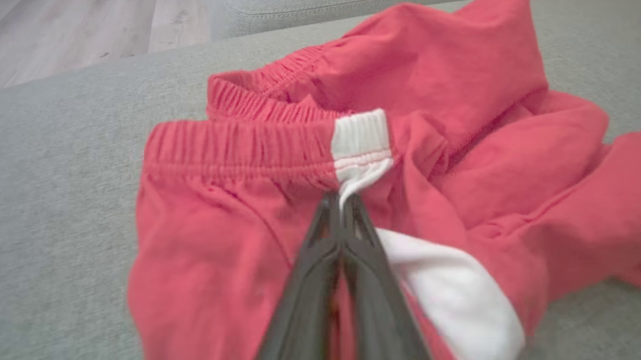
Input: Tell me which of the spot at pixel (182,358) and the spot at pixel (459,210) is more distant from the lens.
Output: That would be the spot at pixel (459,210).
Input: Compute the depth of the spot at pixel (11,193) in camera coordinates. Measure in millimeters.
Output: That's 159 millimeters.
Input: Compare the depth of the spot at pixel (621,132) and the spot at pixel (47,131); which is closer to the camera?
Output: It's the spot at pixel (621,132).
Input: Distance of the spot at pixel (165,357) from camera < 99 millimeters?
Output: yes
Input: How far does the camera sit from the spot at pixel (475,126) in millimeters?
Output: Approximately 130 millimeters.
